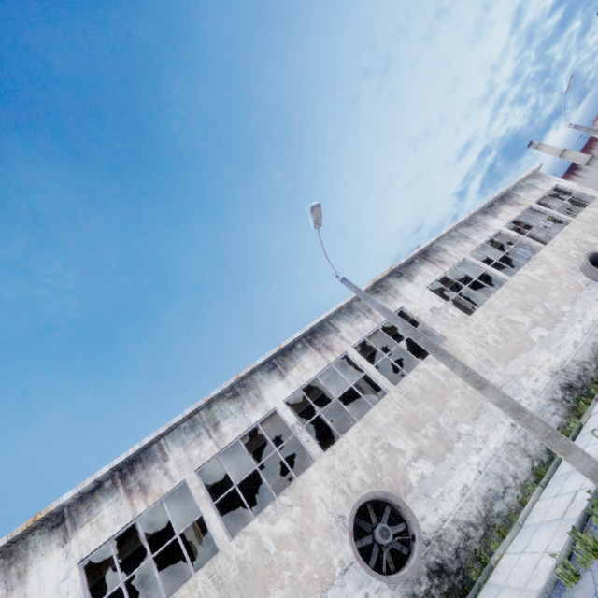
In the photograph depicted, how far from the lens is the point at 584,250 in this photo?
17641mm

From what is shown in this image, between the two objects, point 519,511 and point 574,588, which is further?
point 519,511

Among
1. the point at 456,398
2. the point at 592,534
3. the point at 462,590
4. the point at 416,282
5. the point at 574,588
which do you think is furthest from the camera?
the point at 416,282

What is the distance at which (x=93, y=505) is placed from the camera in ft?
34.5

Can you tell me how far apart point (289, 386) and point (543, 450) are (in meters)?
9.76

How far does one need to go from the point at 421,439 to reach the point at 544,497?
3686 millimetres

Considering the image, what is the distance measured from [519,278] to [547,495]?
36.7ft

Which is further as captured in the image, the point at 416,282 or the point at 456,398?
the point at 416,282

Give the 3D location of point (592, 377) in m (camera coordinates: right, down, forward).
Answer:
(12.43, 3.30, 12.65)

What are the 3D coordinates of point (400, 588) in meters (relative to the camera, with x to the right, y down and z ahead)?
(2.98, 8.50, 8.79)

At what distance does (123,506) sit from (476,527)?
38.9 feet

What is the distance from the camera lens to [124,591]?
30.0 ft

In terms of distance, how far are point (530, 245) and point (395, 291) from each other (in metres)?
9.64

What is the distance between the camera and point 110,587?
17.8 m

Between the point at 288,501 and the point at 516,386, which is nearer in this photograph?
the point at 288,501

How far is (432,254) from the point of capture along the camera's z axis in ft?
59.3

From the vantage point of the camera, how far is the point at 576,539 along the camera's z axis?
18.9ft

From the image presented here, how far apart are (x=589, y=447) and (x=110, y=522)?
15.7m

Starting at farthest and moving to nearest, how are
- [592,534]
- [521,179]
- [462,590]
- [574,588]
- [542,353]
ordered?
[521,179] → [542,353] → [462,590] → [592,534] → [574,588]

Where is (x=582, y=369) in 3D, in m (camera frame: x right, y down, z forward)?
(12.22, 3.04, 12.88)

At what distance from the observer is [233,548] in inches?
376

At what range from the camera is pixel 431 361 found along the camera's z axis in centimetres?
1349

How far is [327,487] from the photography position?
1052 cm
